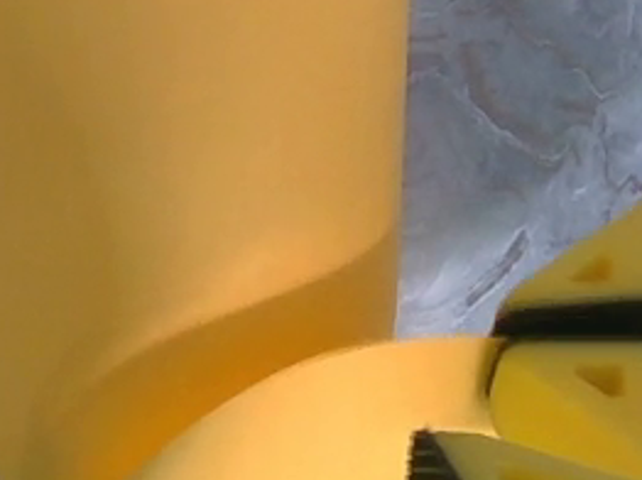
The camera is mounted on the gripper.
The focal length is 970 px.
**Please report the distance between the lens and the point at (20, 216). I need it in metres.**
0.097

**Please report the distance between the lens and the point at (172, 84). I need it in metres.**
0.109

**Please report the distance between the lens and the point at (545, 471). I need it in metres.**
0.084

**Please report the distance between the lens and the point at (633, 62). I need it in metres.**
0.229

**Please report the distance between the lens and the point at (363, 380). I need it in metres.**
0.131

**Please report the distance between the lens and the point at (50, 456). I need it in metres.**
0.105

